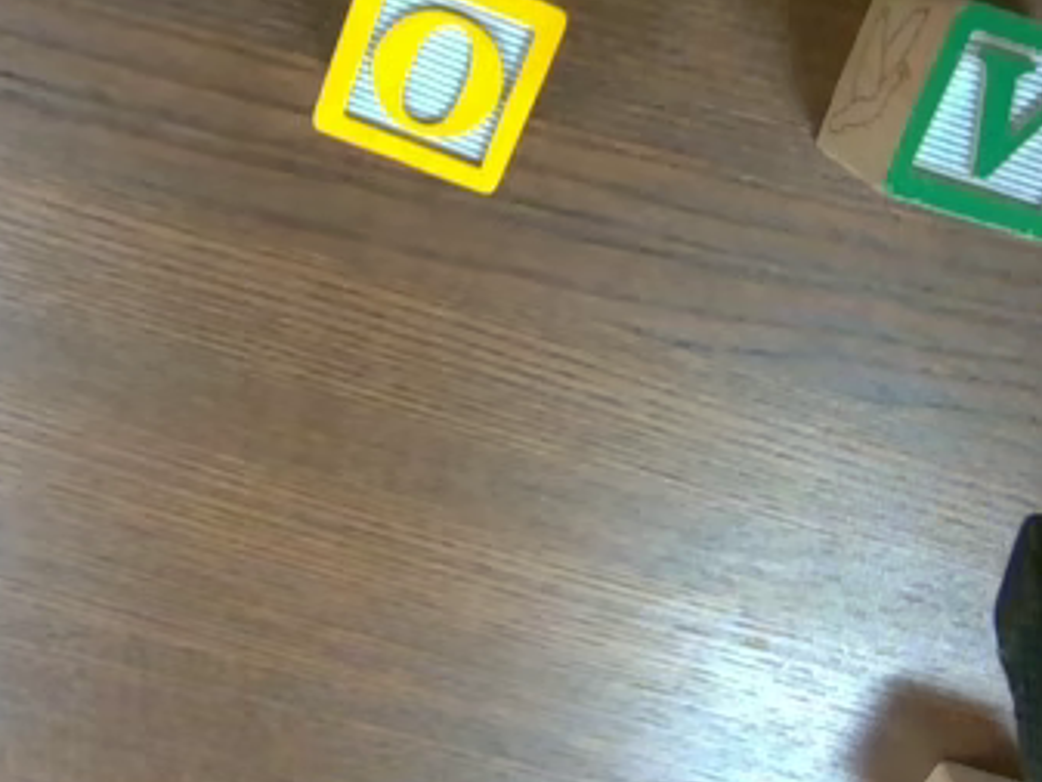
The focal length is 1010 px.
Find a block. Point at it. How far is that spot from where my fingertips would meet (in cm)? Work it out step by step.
Where the fingertips would meet: pixel (432, 599), depth ~ 9.5 cm
Block: pixel (981, 100), depth ~ 14.8 cm
Forward = object depth - fingertip depth = 14.8 - 9.5 = 5.3 cm
Right of the fingertips ~ 8.1 cm
Down from the fingertips ~ -5.5 cm
Distance = sqrt(forward**2 + right**2 + down**2) = sqrt(5.3**2 + 8.1**2 + (-5.5)**2) = 11.1 cm
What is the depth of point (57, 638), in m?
0.223
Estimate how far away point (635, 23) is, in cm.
17.6
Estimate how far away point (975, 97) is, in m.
0.148
